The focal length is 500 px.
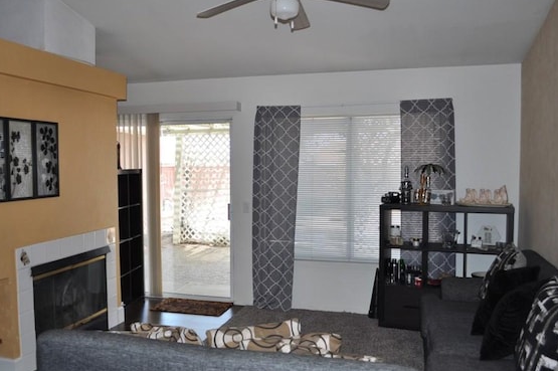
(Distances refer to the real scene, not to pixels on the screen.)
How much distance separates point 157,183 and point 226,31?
220 centimetres

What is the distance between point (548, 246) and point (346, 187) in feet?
6.91

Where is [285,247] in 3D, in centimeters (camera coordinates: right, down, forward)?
(6, 68, 540)

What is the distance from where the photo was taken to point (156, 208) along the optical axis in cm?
580

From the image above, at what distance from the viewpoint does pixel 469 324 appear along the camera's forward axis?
3.36 metres

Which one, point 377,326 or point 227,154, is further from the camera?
point 227,154

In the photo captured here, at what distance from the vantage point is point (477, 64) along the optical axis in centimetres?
488

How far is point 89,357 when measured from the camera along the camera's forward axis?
2023 mm

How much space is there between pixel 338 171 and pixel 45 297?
3061 millimetres

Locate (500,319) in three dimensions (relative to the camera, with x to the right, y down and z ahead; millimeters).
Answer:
(1198, 725, 2710)

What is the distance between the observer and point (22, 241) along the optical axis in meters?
3.43

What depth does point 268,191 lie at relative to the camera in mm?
5401

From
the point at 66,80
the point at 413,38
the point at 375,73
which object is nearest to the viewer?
the point at 66,80

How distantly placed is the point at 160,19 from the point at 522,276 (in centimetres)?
326

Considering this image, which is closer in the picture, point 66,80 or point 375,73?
point 66,80

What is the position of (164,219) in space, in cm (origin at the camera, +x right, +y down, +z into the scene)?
(-137, 41, 590)

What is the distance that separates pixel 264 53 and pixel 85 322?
292cm

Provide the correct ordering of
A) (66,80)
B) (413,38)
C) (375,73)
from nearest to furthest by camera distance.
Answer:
1. (66,80)
2. (413,38)
3. (375,73)

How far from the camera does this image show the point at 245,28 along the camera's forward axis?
4.23 meters

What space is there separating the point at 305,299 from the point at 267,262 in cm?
58

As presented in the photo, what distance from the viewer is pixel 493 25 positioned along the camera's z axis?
4009 mm

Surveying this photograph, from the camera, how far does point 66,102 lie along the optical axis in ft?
12.4

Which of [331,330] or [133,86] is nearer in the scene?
[331,330]
